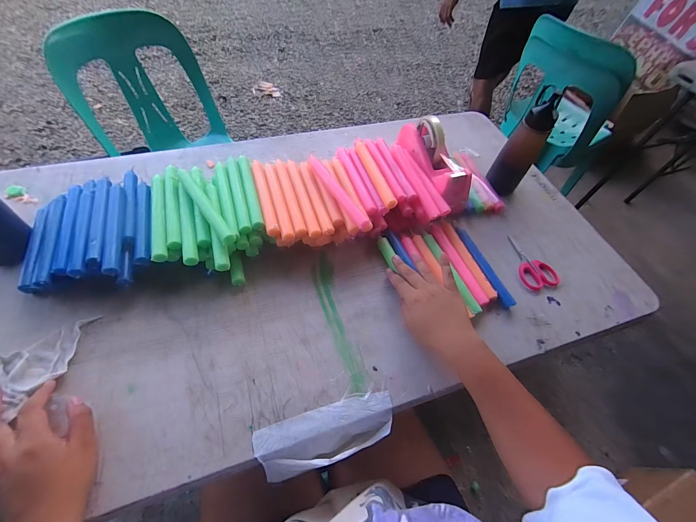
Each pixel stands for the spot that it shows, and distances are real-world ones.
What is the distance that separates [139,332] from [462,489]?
107.5 cm

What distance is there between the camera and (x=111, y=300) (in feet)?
1.460

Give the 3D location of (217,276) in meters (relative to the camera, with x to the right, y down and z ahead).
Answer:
(-0.199, 0.024, 0.459)

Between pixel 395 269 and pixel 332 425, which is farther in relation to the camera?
pixel 395 269

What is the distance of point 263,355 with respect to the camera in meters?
0.410

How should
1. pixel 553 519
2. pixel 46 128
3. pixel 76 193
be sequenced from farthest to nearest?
pixel 46 128 → pixel 76 193 → pixel 553 519

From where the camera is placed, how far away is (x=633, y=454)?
1057mm

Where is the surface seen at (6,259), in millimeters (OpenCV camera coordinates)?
(-498, -2, 441)

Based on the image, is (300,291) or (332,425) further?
(300,291)

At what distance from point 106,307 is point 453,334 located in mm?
483

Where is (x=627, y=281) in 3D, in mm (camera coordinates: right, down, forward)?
(475, 36, 513)

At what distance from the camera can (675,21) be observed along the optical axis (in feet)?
4.867

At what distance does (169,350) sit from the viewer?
0.404 meters

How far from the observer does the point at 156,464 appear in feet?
1.110

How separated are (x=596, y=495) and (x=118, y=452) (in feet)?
1.593

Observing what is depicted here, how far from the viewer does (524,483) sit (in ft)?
1.084

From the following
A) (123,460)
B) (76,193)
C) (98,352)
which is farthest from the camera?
(76,193)

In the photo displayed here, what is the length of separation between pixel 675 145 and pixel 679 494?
4.376 feet

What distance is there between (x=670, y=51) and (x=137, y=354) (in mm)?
2503

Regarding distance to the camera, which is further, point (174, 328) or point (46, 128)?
point (46, 128)

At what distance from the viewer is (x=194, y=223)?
440 millimetres

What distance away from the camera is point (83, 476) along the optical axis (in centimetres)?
30.9

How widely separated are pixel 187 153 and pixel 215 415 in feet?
1.641
